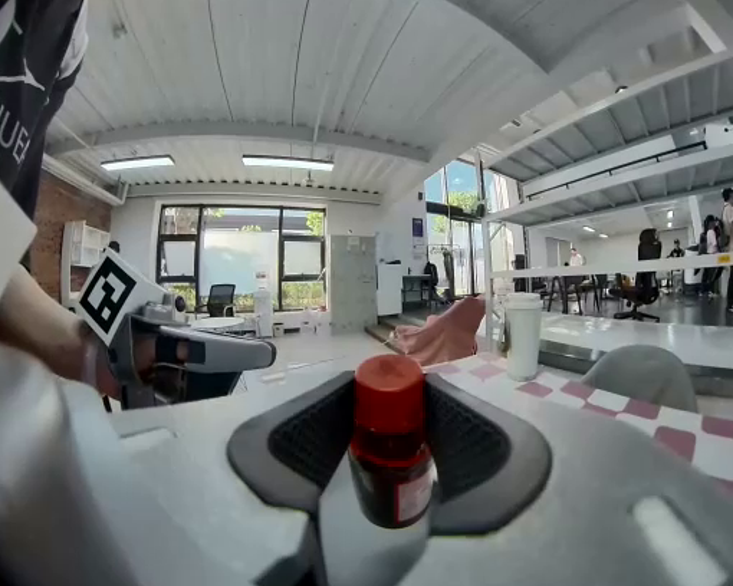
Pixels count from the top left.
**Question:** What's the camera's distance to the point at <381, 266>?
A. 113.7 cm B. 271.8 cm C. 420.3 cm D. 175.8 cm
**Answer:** C

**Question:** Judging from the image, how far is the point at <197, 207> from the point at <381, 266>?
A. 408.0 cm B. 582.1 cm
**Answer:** A

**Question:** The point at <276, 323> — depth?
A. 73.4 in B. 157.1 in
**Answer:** B

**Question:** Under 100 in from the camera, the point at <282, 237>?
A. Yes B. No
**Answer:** B

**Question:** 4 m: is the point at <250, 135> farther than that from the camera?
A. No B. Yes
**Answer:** A

